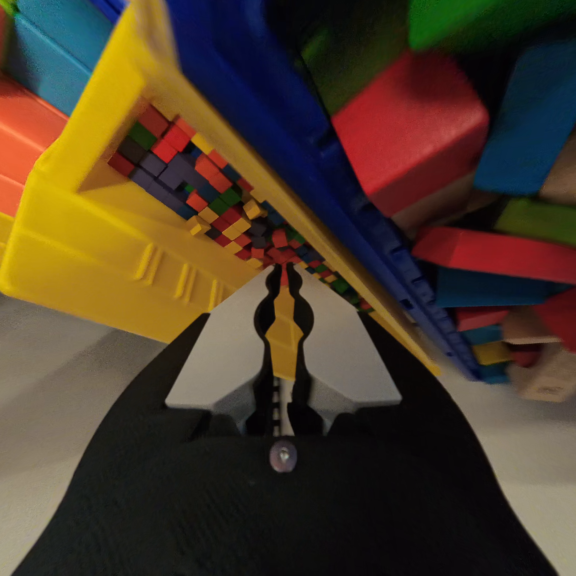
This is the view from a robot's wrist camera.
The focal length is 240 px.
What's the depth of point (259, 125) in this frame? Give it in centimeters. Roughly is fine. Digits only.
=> 6
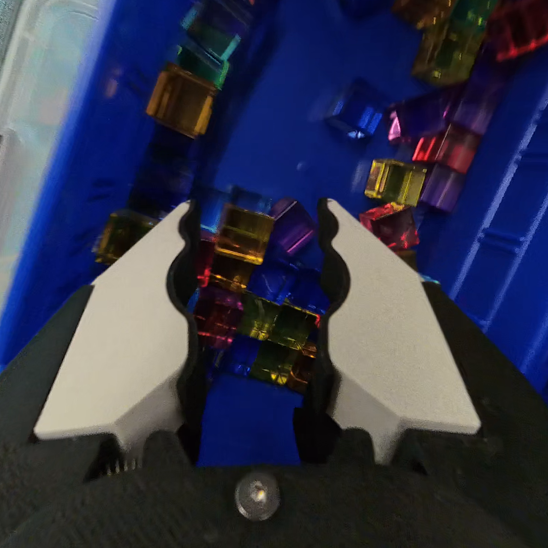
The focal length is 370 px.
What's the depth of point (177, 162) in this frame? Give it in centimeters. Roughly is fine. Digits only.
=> 18
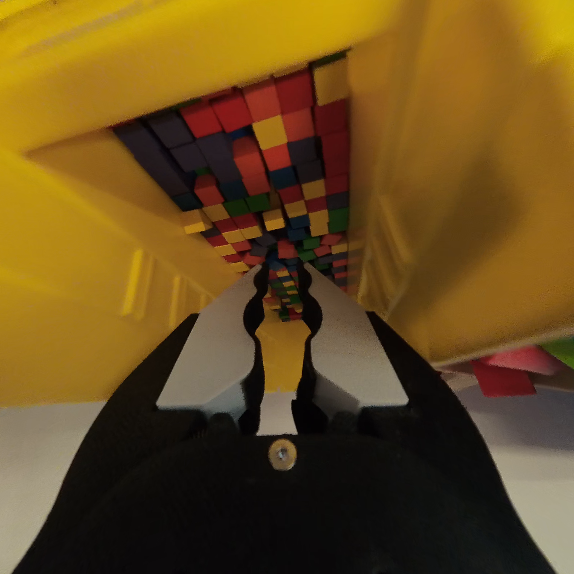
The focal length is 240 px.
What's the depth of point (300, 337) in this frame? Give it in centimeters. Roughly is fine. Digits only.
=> 29
